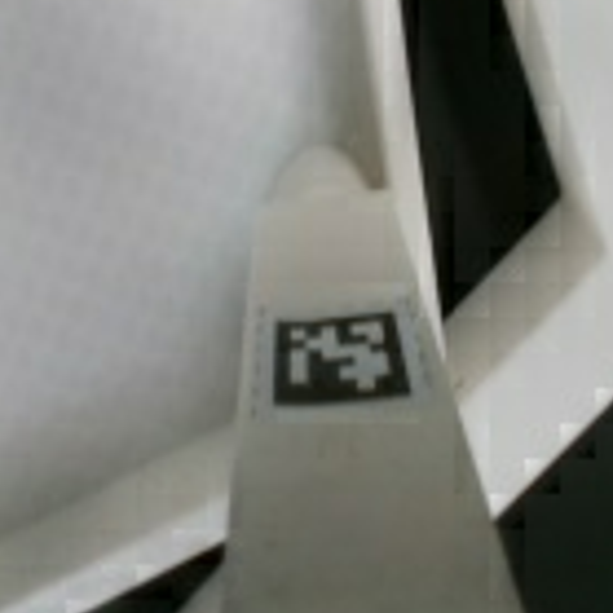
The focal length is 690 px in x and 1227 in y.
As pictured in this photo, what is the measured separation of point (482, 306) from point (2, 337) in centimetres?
12.9

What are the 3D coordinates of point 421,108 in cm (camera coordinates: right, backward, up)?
(3.0, -18.3, 2.9)

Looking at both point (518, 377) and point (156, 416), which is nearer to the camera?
point (518, 377)

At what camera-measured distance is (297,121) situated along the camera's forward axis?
0.180m

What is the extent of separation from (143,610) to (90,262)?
0.210 feet

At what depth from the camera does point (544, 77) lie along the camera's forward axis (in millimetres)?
163

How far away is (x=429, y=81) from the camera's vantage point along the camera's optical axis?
18.2 centimetres

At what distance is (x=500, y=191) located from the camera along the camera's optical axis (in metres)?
0.188

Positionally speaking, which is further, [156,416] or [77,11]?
[156,416]

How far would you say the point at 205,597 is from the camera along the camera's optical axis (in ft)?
0.671

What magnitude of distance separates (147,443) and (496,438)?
0.095 meters

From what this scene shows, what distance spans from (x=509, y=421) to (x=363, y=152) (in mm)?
53

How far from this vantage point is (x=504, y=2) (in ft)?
0.579

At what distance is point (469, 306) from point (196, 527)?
8.0cm

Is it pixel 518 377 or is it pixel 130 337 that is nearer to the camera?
pixel 518 377

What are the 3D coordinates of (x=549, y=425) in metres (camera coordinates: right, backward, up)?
(0.059, -0.168, -0.016)

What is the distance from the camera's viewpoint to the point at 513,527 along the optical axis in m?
0.209

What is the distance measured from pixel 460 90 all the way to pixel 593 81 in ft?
0.124

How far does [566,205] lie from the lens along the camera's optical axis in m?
0.183

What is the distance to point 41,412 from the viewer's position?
0.195 meters

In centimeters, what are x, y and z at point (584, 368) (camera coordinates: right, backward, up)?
(6.7, -16.6, -0.8)
